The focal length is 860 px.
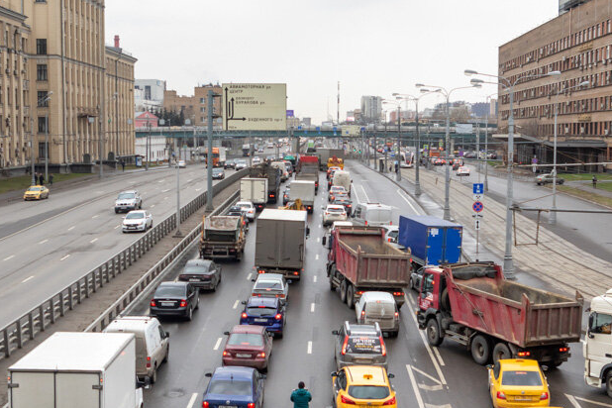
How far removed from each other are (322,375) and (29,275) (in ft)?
71.0

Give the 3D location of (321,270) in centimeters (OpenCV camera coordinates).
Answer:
(86, 371, 4765)

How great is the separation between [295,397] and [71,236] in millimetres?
40103

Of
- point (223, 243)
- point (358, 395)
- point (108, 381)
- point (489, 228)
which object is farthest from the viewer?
point (489, 228)

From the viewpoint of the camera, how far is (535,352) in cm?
2659

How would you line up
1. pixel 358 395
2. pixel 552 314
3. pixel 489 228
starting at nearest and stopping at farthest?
pixel 358 395 → pixel 552 314 → pixel 489 228

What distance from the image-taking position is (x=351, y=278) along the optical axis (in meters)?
36.8

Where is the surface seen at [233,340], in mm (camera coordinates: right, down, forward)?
(-2264, 4249, 26817)

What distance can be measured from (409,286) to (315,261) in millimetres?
10031

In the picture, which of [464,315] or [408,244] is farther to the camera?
[408,244]

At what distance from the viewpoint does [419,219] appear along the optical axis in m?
45.1

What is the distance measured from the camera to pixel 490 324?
27.5m

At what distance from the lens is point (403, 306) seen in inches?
1527

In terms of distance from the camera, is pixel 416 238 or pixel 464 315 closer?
pixel 464 315

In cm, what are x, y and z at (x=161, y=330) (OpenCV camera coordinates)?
(-467, 411, 2802)

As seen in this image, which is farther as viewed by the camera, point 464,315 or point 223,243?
point 223,243

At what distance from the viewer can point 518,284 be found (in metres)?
29.3

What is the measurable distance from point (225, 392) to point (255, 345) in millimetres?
5023

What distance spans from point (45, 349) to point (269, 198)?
203 feet

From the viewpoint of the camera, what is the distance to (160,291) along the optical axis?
34.9 meters

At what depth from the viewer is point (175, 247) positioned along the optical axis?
159 feet

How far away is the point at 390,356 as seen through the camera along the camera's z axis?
1162 inches

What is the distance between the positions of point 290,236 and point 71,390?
26.4 meters
